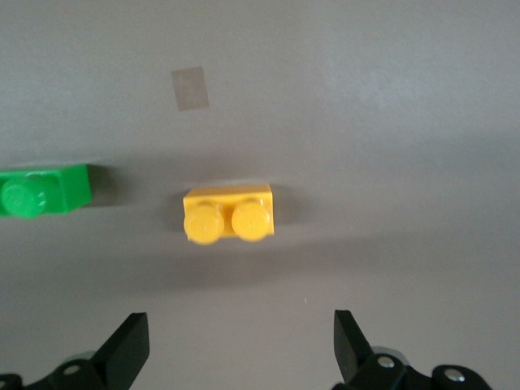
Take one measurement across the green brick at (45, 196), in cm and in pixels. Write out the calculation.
True size ≈ 3.1 cm
Edges: (43, 168), (47, 214)
Size in the image = √((47 − 43)² + (214 − 168)²) = 46 px
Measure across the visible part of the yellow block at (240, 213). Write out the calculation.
True size ≈ 6.0 cm
Edges: (184, 217), (273, 212)
Size in the image = √((273 − 184)² + (217 − 212)²) = 89 px
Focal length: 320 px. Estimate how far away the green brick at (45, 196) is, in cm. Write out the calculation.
Distance from the camera = focal length × true size / size in the image = 320 × 3.1 / 46 = 21.6 cm
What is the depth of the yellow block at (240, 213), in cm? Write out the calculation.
Distance from the camera = focal length × true size / size in the image = 320 × 6.0 / 89 = 21.6 cm
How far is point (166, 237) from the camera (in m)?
0.260
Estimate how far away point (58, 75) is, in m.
0.228
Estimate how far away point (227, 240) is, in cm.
26.3
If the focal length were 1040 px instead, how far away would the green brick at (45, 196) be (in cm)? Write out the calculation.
Distance from the camera = focal length × true size / size in the image = 1040 × 3.1 / 46 = 70.1 cm
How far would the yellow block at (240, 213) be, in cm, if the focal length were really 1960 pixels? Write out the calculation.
Distance from the camera = focal length × true size / size in the image = 1960 × 6.0 / 89 = 132.1 cm
